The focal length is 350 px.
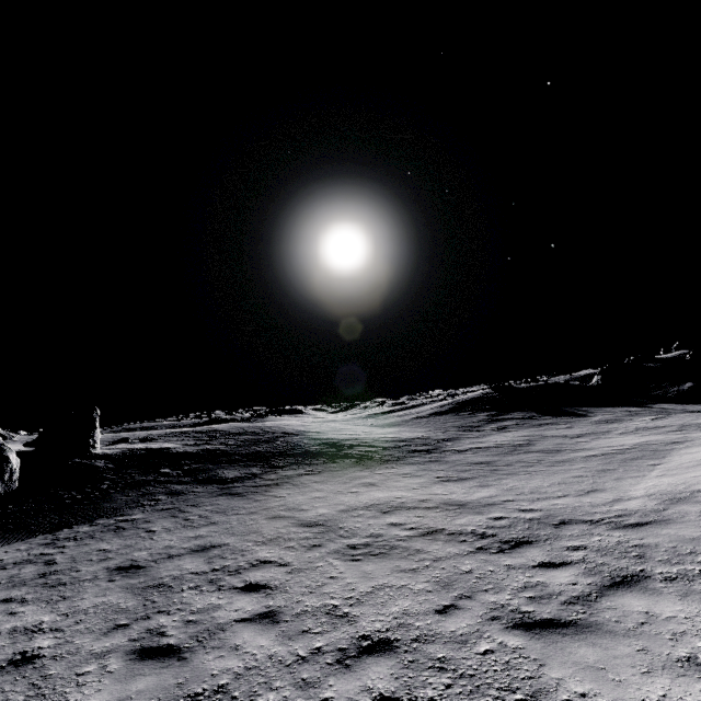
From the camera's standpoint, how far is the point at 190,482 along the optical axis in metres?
16.7

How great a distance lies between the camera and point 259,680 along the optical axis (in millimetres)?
4613

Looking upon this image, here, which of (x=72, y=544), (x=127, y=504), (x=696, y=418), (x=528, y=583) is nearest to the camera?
(x=528, y=583)

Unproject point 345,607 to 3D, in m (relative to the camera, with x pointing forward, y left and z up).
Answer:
(6.02, 0.08, -4.41)

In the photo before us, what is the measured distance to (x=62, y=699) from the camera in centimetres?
475

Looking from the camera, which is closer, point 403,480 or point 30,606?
point 30,606

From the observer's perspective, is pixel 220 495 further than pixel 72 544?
Yes

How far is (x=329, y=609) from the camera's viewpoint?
6.02 m

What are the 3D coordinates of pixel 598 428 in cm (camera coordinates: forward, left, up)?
(2000, -1416, -447)

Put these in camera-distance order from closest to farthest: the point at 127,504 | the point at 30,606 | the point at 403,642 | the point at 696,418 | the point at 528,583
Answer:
the point at 403,642
the point at 528,583
the point at 30,606
the point at 127,504
the point at 696,418

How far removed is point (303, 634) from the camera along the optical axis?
5.44 meters

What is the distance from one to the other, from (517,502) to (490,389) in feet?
108

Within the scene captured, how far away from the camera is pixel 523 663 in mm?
4223

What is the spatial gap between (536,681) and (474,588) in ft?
7.13

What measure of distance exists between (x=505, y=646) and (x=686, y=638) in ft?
6.71

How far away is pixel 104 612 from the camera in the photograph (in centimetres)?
688

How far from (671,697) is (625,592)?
2.06 meters

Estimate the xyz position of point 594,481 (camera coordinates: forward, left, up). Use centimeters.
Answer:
(1077, -749, -402)

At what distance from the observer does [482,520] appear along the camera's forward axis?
29.7ft

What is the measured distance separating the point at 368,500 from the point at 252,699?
313 inches

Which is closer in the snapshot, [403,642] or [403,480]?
[403,642]

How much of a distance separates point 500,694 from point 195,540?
29.3 feet

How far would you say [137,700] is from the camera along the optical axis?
455cm
